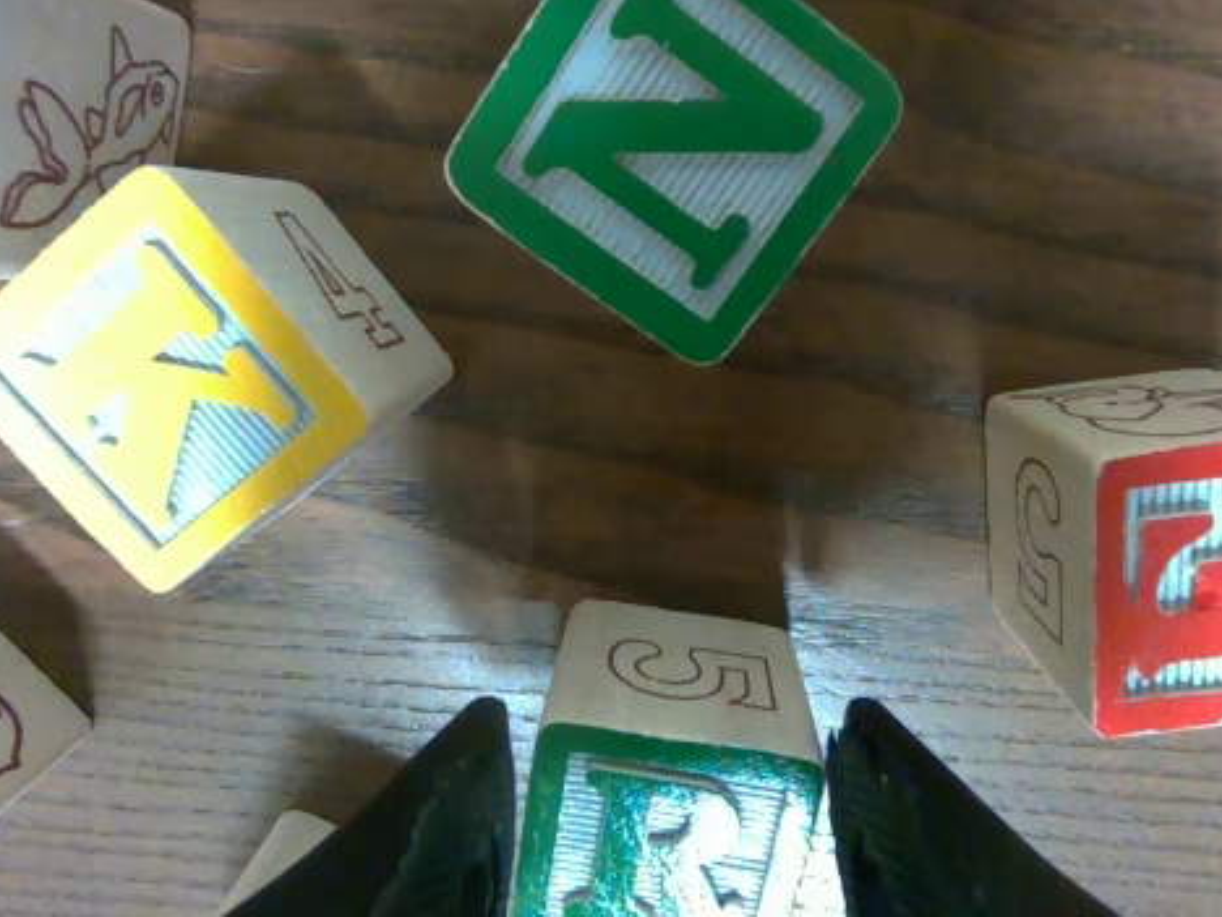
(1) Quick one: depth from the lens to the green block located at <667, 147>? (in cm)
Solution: The green block located at <667, 147> lies at roughly 7.2 centimetres from the camera.
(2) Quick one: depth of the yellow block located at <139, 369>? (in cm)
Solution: The yellow block located at <139, 369> lies at roughly 7.7 centimetres from the camera.
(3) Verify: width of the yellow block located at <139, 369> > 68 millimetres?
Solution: Nope
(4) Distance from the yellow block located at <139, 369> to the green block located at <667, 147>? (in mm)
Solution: Measured in 3D, the distance from the green block located at <667, 147> to the yellow block located at <139, 369> is 52 millimetres.
